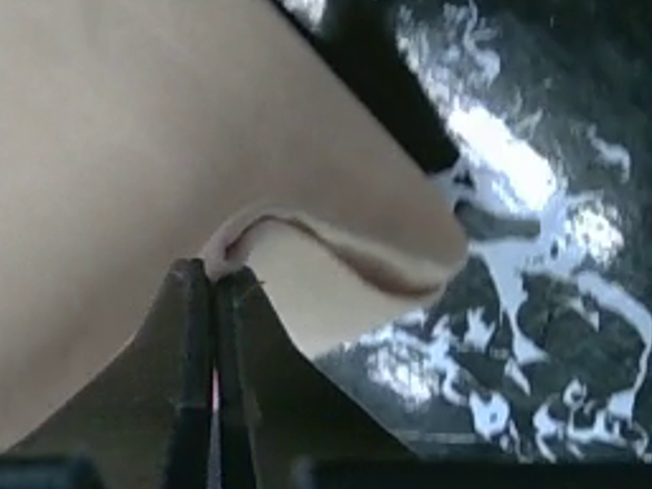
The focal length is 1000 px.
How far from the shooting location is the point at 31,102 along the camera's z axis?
0.20 m

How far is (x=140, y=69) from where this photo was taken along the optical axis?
188 millimetres

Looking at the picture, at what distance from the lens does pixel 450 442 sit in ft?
0.76

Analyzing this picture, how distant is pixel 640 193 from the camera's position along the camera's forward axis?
18.4 cm

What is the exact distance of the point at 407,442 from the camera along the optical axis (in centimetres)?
23.5

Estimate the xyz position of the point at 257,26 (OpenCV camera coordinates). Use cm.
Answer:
(-1.3, -4.0, 17.8)

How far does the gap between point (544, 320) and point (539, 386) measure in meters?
0.02

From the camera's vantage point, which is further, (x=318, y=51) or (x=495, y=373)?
(x=495, y=373)

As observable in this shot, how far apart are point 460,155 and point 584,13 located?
0.115 feet

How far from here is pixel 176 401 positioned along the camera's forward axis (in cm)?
9.4

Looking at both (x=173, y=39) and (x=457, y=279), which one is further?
(x=457, y=279)

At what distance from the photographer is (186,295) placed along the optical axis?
0.427 ft

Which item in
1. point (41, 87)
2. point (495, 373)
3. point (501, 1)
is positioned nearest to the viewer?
point (501, 1)

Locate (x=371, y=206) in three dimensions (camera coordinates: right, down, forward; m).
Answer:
(0.008, -0.007, 0.191)

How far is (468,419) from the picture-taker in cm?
22.7

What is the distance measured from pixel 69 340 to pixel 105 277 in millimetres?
24

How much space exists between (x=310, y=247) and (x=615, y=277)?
6.0 cm

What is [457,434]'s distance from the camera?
0.755 feet

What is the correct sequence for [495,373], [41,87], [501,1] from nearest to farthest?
[501,1] → [41,87] → [495,373]

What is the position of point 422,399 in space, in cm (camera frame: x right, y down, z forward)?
(2.1, 3.4, 22.6)

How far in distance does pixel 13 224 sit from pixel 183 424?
0.14 metres

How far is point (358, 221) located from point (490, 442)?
0.07 m

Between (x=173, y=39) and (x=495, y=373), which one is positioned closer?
(x=173, y=39)
